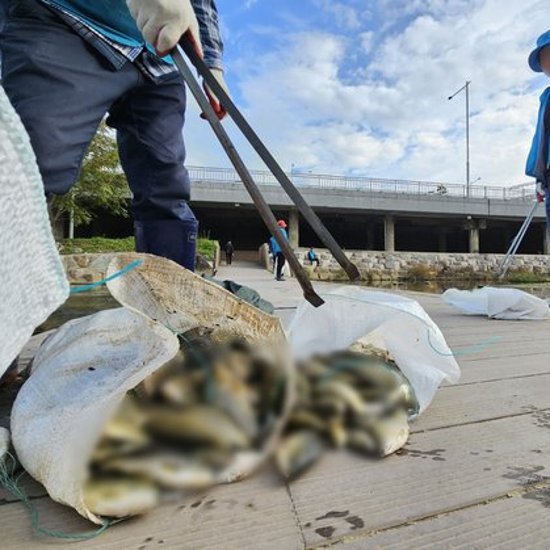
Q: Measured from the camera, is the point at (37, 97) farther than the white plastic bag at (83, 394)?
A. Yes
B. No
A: A. Yes
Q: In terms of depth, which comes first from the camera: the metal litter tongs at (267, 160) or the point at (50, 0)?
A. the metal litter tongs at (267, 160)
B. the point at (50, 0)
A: A. the metal litter tongs at (267, 160)
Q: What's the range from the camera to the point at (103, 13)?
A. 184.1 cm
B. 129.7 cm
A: B. 129.7 cm
